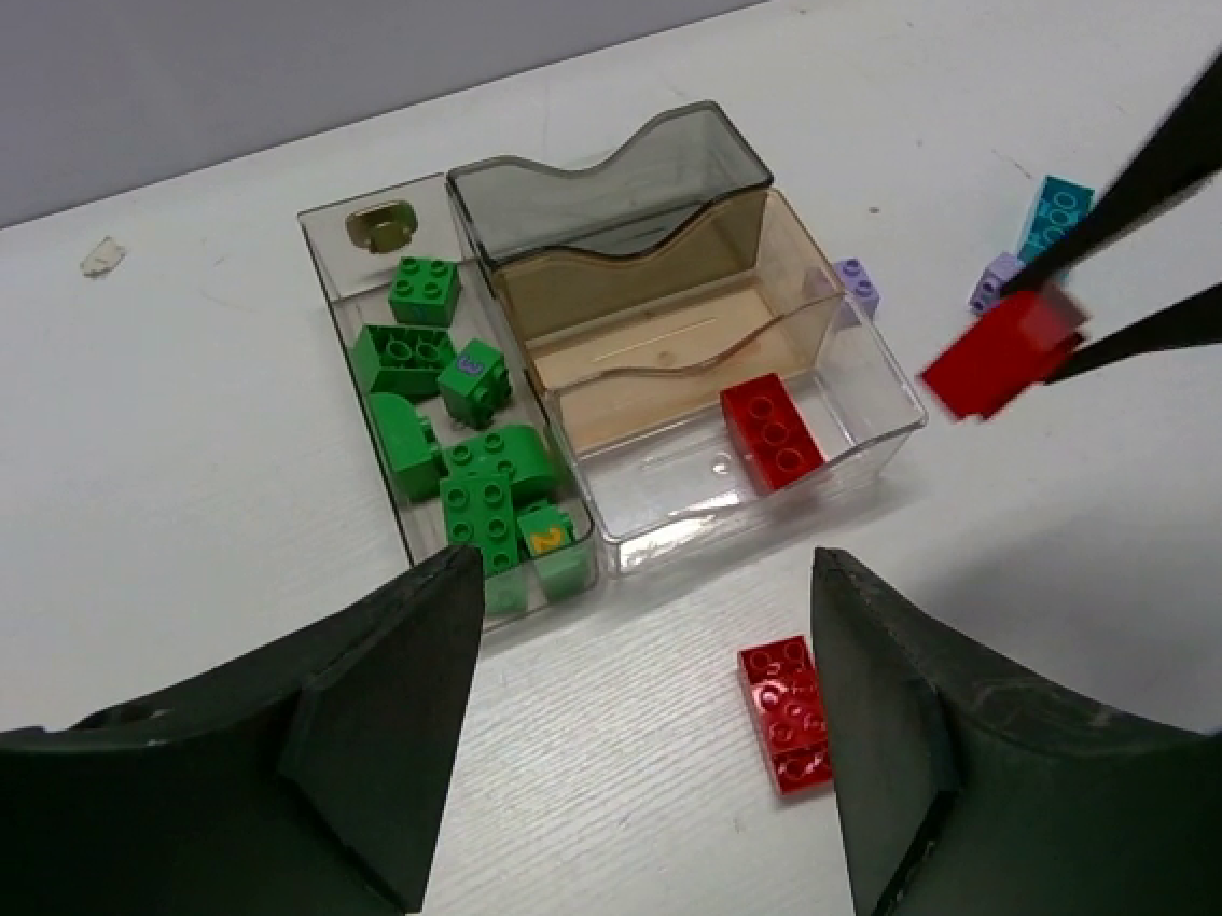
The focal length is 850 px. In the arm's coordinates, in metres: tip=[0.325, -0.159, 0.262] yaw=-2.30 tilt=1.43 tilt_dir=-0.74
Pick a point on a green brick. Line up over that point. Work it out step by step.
Green brick: pixel (423, 296)
Going straight down, the gripper lands at: (635, 812)
Error right in the picture: about -0.124 m
Error up in the picture: about 0.261 m
Picture right, in the arm's axes = (cos(yaw), sin(yaw)) = (cos(-2.30), sin(-2.30)) = (-0.666, -0.746)
Picture up, in the arm's axes = (-sin(yaw), cos(yaw)) = (0.746, -0.666)
Move = error right * picture right + error up * picture up = -0.124 * (-0.666, -0.746) + 0.261 * (0.746, -0.666) = (0.277, -0.081) m
Goal = tip + move = (0.325, -0.159) + (0.277, -0.081) = (0.602, -0.240) m
Distance to move = sqrt(0.277^2 + (-0.081)^2) = 0.289 m
Lined up before moving (within 0.02 m)? 0.289 >= 0.02, so no
